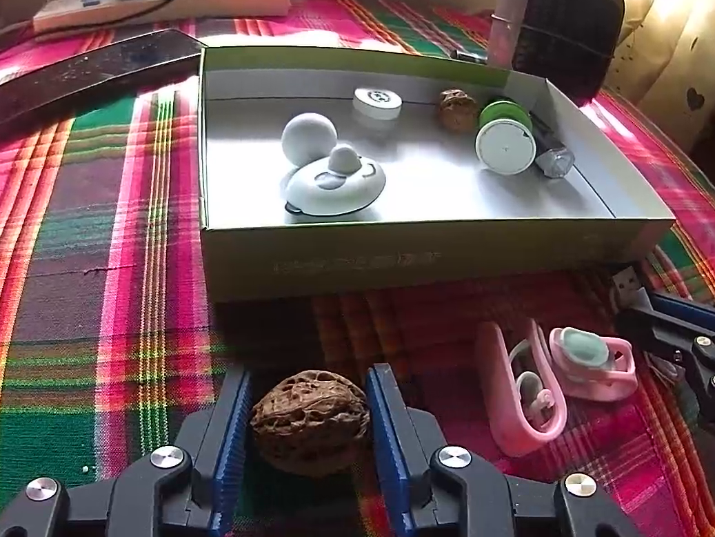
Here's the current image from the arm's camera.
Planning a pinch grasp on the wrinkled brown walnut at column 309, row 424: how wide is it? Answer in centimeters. I'd put it at 3.0 centimeters.
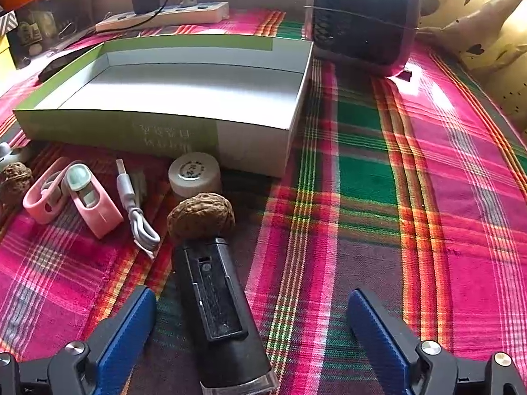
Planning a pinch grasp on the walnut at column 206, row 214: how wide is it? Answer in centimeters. I'd put it at 1.8 centimeters.
